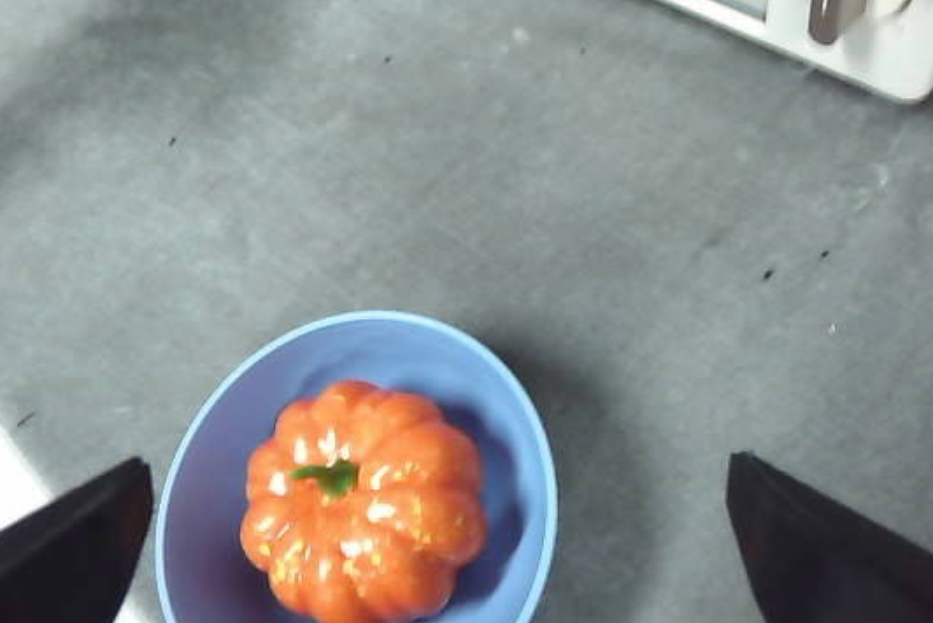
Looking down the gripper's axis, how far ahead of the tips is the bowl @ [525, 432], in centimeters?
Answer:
12.7 cm
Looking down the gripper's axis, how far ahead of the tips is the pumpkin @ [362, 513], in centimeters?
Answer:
10.1 cm
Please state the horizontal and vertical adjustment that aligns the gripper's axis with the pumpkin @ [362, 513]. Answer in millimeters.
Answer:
left by 24 mm and down by 82 mm
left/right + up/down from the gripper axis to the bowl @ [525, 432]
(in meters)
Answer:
right by 0.029 m and down by 0.069 m
